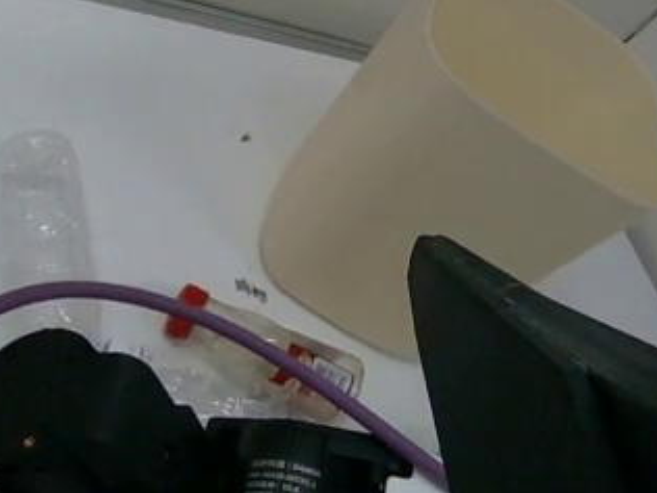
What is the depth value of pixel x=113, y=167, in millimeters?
663
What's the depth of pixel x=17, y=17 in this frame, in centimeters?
69.1
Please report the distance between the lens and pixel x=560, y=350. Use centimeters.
9.4
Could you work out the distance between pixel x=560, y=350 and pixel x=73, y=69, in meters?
0.671
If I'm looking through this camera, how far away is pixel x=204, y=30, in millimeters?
825
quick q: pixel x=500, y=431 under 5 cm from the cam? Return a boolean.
False
